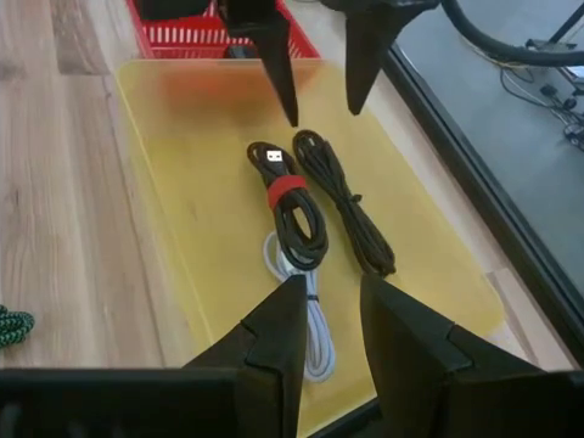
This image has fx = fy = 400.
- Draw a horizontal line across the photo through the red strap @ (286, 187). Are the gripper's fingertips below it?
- yes
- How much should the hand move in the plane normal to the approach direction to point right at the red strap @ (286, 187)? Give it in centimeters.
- left by 1.9 cm; down by 2.3 cm
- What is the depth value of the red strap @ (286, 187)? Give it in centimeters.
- 29.0 cm
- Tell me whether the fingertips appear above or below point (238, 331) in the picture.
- above
